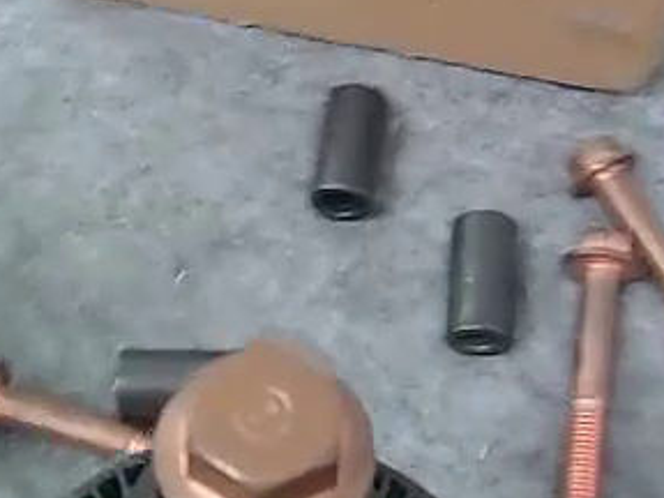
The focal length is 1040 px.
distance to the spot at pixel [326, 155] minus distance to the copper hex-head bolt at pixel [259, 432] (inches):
6.8
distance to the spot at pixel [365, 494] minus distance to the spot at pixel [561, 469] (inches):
-5.6
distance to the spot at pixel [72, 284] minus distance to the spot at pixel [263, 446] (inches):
6.7
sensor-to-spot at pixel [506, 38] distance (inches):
11.6
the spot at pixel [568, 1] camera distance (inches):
10.9
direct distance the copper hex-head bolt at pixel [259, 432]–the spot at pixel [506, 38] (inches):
8.2
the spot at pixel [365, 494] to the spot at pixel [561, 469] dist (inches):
6.1
